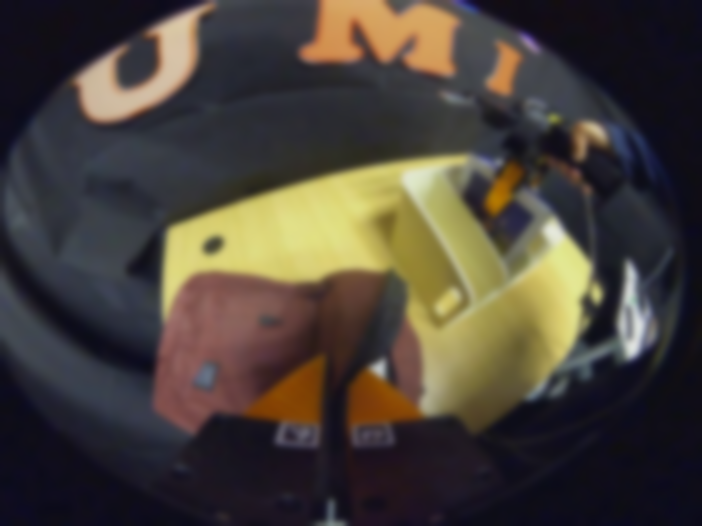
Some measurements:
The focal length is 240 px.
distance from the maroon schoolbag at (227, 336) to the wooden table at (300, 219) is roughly 34.6 cm
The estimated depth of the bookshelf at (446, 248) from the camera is 30.8 cm.
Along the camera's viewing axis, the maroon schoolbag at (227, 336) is 28.8 cm out.
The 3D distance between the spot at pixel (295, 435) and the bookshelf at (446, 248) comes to 30.6 cm.
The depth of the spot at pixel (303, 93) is 32.1 cm.
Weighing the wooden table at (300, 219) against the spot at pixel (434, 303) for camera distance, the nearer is the spot at pixel (434, 303).
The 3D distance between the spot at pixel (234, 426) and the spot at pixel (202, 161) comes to 51.3 cm.
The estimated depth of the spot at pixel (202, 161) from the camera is 37.0 cm.
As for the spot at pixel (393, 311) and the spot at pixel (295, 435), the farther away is the spot at pixel (393, 311).
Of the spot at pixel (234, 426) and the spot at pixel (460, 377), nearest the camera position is the spot at pixel (234, 426).
